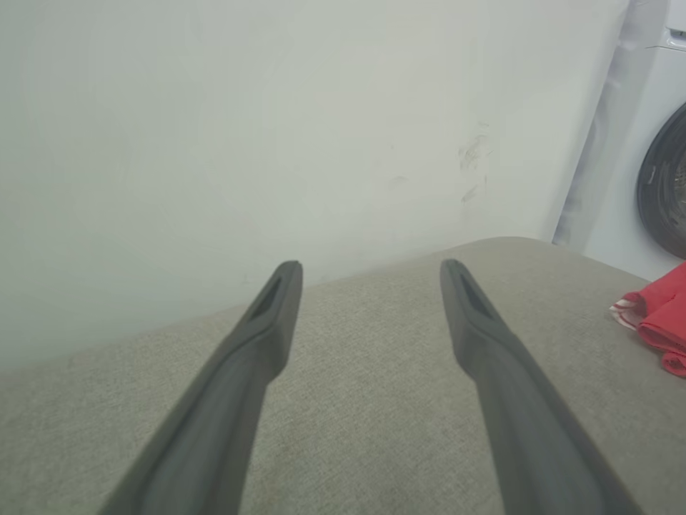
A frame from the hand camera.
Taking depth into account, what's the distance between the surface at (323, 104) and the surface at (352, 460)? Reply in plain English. Straight line: 421mm.
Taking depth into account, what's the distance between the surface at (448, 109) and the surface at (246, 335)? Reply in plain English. ~613mm
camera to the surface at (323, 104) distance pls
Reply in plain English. Around 472mm.
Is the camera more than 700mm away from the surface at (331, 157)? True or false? False.
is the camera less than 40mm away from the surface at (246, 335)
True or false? False.
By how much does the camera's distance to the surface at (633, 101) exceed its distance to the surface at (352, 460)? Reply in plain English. Estimated 536mm.
